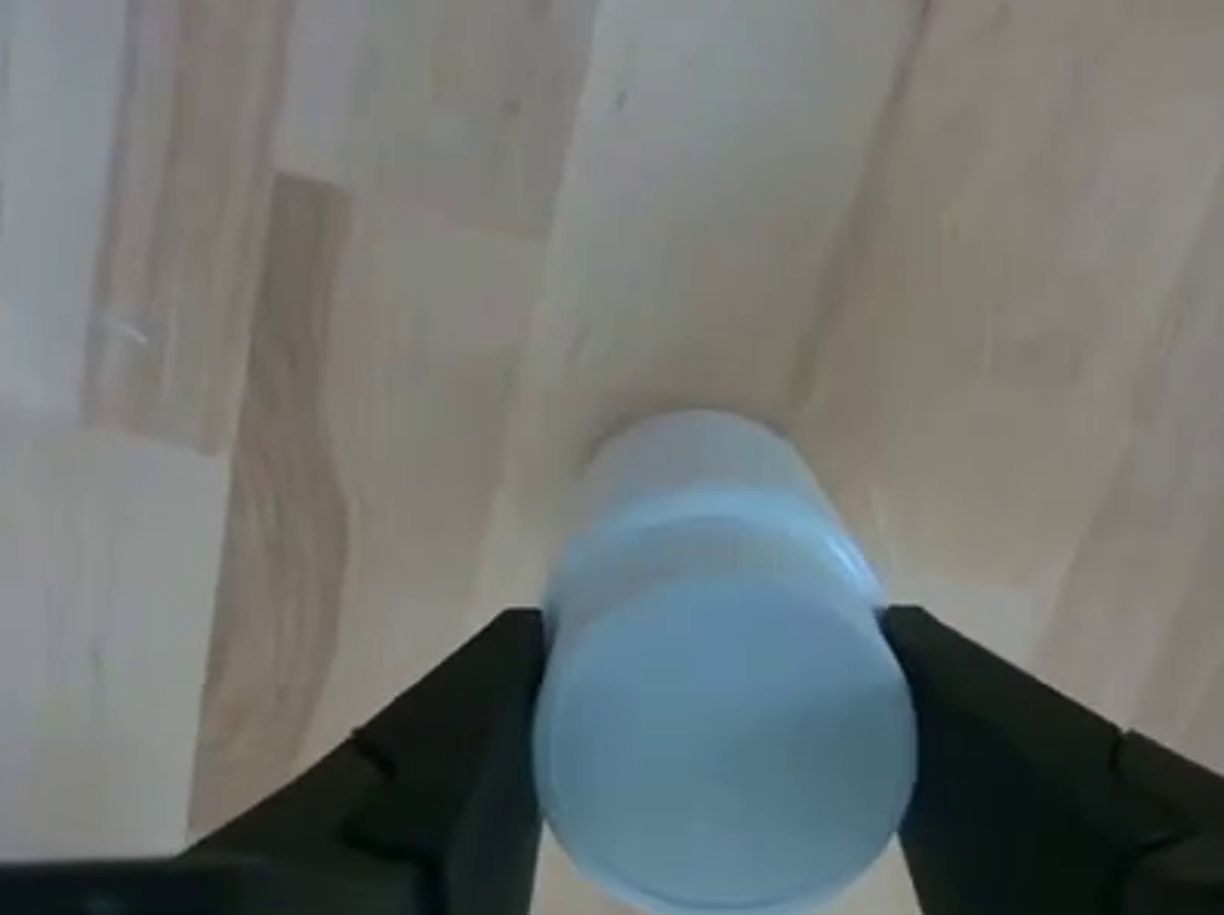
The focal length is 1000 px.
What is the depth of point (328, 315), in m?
0.157
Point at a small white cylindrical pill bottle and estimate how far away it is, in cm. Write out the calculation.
Location: (719, 685)
Edge pixels: (547, 668), (898, 668)
Apparent span = 898 - 547 = 351 px
Physical span ≈ 3.1 cm
Distance from the camera = focal length · physical span / apparent span = 1000 · 3.1 / 351 = 8.8 cm
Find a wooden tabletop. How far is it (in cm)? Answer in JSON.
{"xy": [26, 405], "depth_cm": 16.7}
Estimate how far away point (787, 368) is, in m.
0.151
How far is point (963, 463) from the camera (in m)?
0.151
